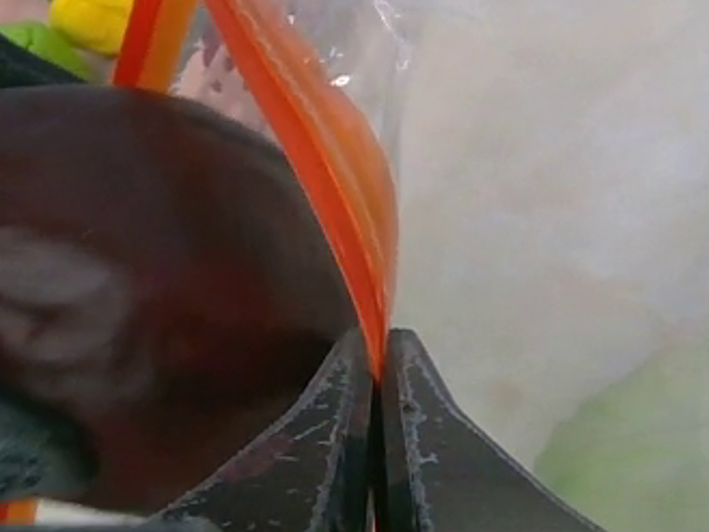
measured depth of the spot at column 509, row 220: 35.4 cm.
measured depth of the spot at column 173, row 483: 14.8 cm.
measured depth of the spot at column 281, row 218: 15.3 cm.
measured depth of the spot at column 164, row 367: 13.9 cm.
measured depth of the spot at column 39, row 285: 13.6 cm.
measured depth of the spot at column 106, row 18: 48.0 cm.
